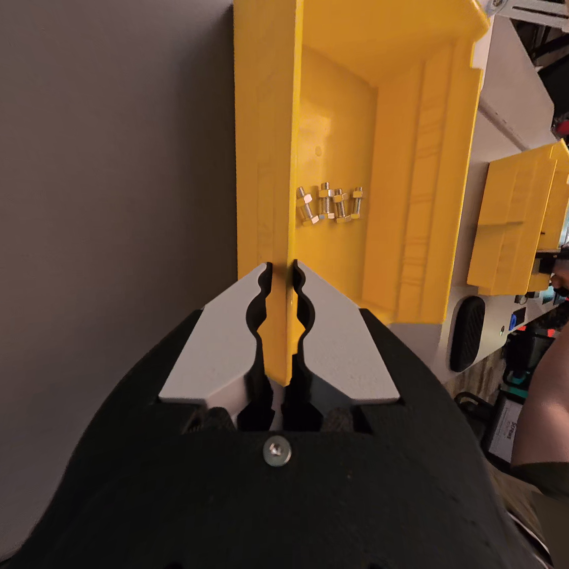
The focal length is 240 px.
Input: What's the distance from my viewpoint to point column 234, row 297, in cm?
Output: 10.2 centimetres
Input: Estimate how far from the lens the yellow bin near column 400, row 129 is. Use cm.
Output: 26.9 centimetres
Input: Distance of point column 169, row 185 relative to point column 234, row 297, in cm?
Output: 13.0 centimetres
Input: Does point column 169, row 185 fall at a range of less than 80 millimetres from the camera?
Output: Nope
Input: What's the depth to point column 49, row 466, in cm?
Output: 16.7 centimetres
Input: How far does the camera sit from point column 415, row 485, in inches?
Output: 1.8 inches
